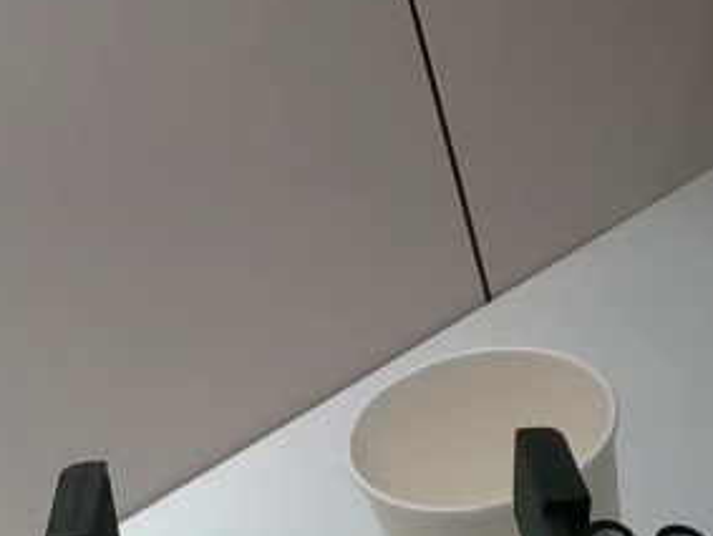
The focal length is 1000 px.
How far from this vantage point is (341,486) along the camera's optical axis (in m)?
0.512

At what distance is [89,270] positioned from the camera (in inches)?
19.20

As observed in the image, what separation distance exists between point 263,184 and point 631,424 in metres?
0.219

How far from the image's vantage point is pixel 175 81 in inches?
19.31

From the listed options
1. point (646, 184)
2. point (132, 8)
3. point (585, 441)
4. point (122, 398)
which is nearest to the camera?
point (585, 441)

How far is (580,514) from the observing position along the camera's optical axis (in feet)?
0.587

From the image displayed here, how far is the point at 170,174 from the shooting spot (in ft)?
1.642

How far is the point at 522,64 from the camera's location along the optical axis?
613 millimetres

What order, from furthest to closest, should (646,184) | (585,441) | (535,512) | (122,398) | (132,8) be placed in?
(646,184)
(122,398)
(132,8)
(585,441)
(535,512)

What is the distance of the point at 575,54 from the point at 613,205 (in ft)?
0.363

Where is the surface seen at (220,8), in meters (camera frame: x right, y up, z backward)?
(-0.070, 0.133, -0.494)

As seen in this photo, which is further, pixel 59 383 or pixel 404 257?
pixel 404 257

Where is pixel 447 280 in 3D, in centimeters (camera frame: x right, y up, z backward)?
(5.5, -0.6, -62.0)

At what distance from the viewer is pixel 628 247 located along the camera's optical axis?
2.146ft

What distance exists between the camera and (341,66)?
1.781 feet

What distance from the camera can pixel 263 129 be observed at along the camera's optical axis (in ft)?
1.723

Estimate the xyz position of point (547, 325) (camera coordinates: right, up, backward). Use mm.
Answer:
(110, -32, -596)

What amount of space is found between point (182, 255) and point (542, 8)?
0.274 meters

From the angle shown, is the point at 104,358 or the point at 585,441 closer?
the point at 585,441

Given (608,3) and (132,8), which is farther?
(608,3)

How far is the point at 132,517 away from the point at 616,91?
401mm

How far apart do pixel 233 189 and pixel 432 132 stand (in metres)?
0.134

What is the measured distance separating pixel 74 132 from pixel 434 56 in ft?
0.722
